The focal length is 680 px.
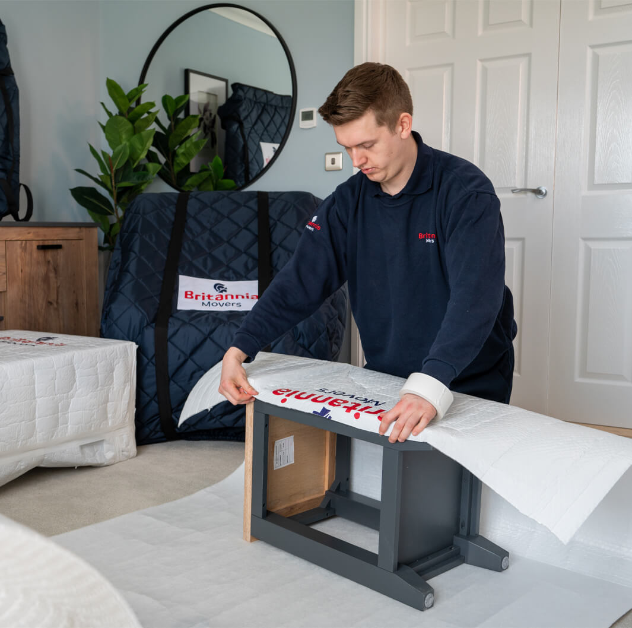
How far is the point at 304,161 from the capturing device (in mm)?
3242

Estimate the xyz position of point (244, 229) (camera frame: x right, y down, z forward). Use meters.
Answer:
(-0.29, -0.34, 2.72)

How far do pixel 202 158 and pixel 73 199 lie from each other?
0.73 meters

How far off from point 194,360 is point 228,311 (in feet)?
0.74

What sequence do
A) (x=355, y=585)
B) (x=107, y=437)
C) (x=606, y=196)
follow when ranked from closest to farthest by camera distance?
(x=355, y=585) → (x=107, y=437) → (x=606, y=196)

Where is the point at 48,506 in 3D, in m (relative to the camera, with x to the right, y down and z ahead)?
(-0.72, 0.52, 1.83)

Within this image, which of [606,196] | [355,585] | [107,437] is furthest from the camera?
[606,196]

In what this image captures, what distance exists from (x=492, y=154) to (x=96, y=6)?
2.31 m

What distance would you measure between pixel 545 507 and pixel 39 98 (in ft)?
10.3

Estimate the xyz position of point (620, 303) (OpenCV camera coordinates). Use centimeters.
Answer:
(118, -4, 263)

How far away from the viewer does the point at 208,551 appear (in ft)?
4.95

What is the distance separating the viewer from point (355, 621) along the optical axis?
123cm

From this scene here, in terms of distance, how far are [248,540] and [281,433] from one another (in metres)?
0.26

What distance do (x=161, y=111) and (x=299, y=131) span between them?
799mm

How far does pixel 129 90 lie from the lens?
368 centimetres

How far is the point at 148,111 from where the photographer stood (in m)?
3.22

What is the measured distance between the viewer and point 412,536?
1.37 meters

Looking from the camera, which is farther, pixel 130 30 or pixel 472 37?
pixel 130 30

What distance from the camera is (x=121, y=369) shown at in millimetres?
2191

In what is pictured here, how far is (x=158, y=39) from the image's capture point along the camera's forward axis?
3.57 metres

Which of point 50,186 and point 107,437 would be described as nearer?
point 107,437

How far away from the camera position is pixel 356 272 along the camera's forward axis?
1576 mm

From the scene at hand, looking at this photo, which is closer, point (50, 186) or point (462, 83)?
point (462, 83)
